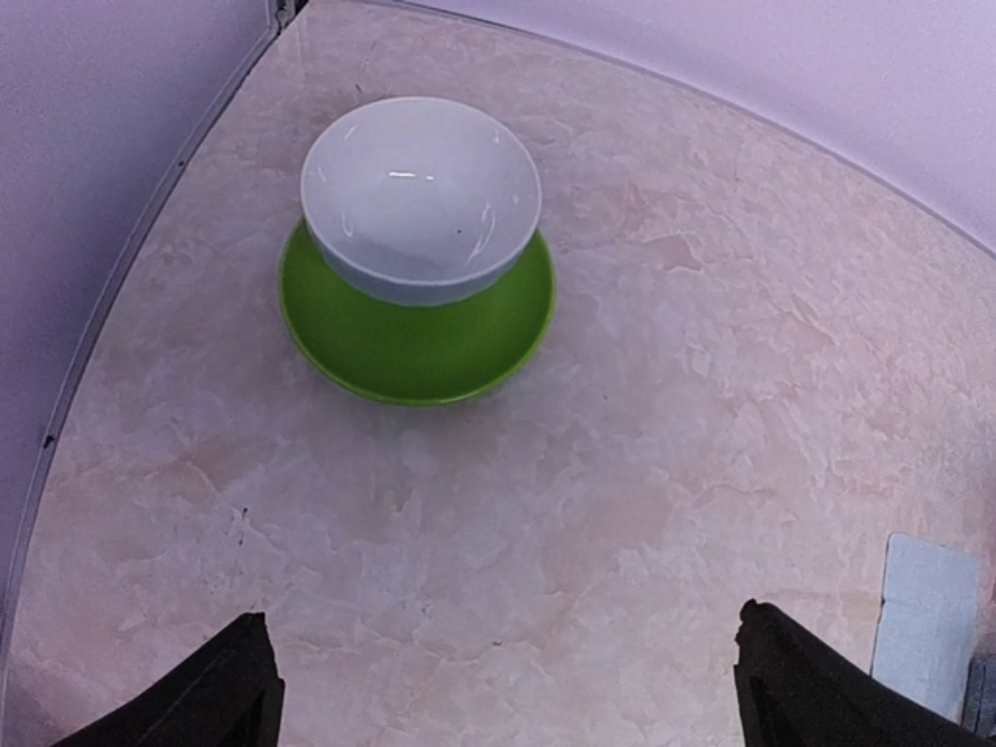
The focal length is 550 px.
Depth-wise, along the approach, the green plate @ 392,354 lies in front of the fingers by 20 cm.
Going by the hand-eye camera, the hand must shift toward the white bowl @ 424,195 up.
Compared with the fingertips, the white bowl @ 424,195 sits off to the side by 4 cm left.
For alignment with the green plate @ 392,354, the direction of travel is left.
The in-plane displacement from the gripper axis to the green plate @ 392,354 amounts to 6 cm left and 3 cm down.
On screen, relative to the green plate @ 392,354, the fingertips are lower.
